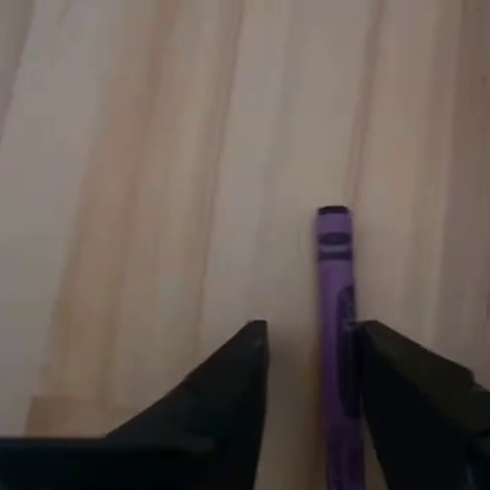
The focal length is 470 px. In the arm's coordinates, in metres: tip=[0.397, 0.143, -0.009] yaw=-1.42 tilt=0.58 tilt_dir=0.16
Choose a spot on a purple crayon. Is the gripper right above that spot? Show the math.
Purple crayon: at (335, 274)
Spot straight below the gripper: (323, 345)
Gap right in the picture ~ 0.002 m
Gap up in the picture ~ 0.014 m
Picture right, in the arm's axes = (cos(yaw), sin(yaw)) = (cos(-1.42), sin(-1.42)) = (0.150, -0.989)
Picture up, in the arm's axes = (-sin(yaw), cos(yaw)) = (0.989, 0.150)
Move = gap right * picture right + gap up * picture up = 0.002 * (0.150, -0.989) + 0.014 * (0.989, 0.150) = (0.014, 0.000) m
New position = tip + move = (0.397, 0.143) + (0.014, 0.000) = (0.411, 0.143) m
Distance to move = sqrt(0.014**2 + 0.000**2) = 0.014 m
Lined up (within 0.02 m)? 0.014 < 0.02, so yes
